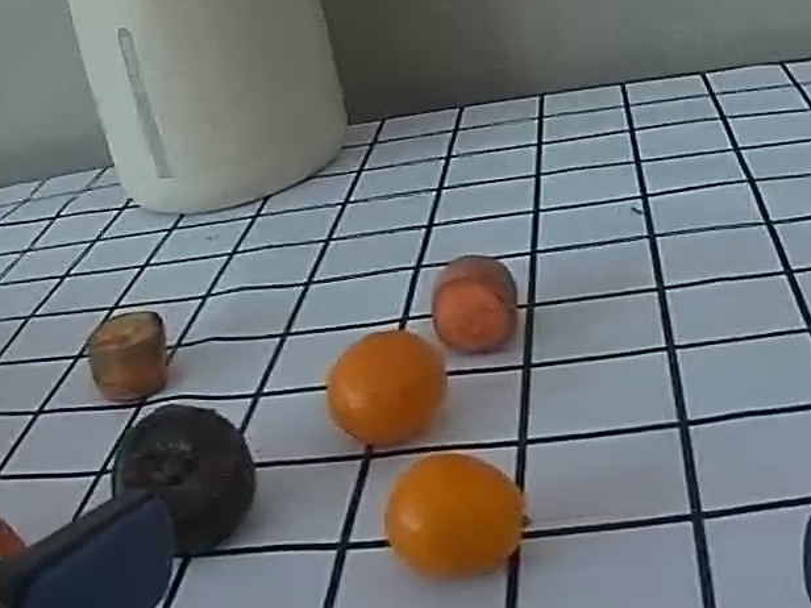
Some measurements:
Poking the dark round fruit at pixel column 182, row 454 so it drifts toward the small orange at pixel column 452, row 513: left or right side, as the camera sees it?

Left.

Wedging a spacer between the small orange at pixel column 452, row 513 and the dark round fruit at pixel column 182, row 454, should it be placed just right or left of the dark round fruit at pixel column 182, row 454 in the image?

Right.

